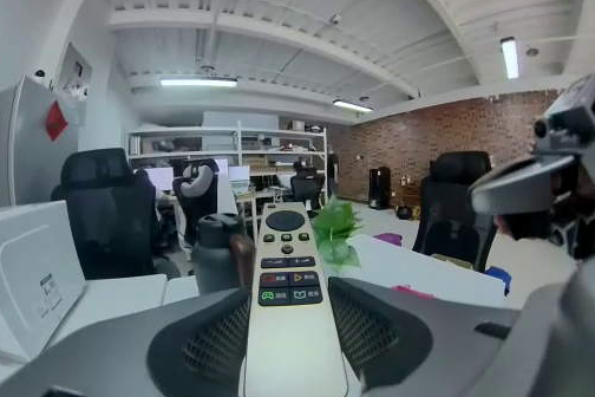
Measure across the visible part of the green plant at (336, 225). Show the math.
Actual size ≈ 15.3 cm
Endpoints: (331, 198), (344, 266)
Apparent size = sqrt((344 - 331)^2 + (266 - 198)^2) = 69 px
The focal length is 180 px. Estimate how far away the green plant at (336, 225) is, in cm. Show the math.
Distance from the camera = focal length * actual size / apparent size = 180 * 15.3 / 69 = 39.9 cm
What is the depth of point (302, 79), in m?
3.286
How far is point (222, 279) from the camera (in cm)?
30.0
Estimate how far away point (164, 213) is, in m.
2.043
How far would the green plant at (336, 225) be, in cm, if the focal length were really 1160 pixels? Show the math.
Distance from the camera = focal length * actual size / apparent size = 1160 * 15.3 / 69 = 257.2 cm
